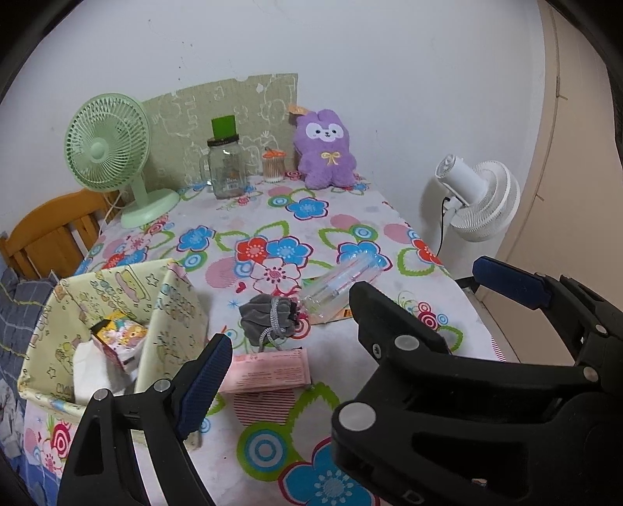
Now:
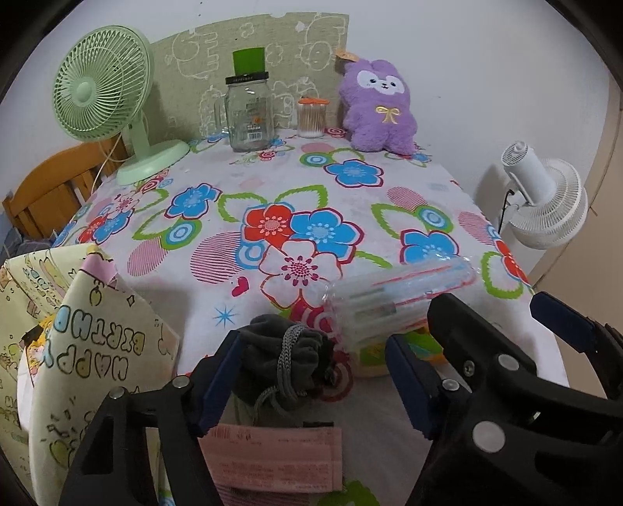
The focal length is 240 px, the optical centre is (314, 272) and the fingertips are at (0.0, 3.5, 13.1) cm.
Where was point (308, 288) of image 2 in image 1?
[280, 283]
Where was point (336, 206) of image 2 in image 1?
[295, 234]
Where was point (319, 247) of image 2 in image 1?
[285, 260]
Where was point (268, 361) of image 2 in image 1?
[264, 315]
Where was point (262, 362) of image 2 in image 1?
[261, 316]
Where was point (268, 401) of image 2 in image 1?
[266, 336]
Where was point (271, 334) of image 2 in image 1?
[264, 302]
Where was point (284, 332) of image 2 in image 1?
[271, 299]
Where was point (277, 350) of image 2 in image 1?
[268, 309]
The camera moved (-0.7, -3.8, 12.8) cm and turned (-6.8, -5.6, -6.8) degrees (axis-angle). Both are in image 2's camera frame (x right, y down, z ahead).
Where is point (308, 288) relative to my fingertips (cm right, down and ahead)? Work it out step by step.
Match in image 1: (280, 283)
Lens distortion: small
Corrected for the turn = (280, 283) rotated by (6.8, 5.6, 6.8) degrees = (304, 252)
Shift in y = 252 - 288 = -36 px
Pixels from centre = 252 - 272 = -20 px
Depth = (focal length * move down - pixels from centre * move ahead) / shift = (240 * (-3.8) - (-20) * 12.8) / (-36) = (-912 - (-256)) / (-36) = -656 / (-36) = 18.2 cm
Right of the camera = (x - centre x) * depth / focal length = (308 - 314) * 18.2 / 240 = -0.5 cm
Down from the camera = (y - centre y) * depth / focal length = (288 - 272) * 18.2 / 240 = 1.2 cm
Offset = (right, down, depth) - fingertips = (-0.5, 1.2, 18.2) - (0.0, 3.5, 13.1) = (-0.5, -2.3, 5.1) cm
Would closing now pinch that exact spot? no
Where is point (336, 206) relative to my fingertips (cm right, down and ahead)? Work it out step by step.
Match in image 1: (295, 234)
Lens distortion: too large to triangulate
Depth ~ 25.2 cm
Right of the camera ~ 2.4 cm
Down from the camera ~ -7.1 cm
Offset = (right, down, depth) - fingertips = (2.4, -7.1, 25.2) - (0.0, 3.5, 13.1) = (2.4, -10.6, 12.1) cm
Would closing now pinch that exact spot? no
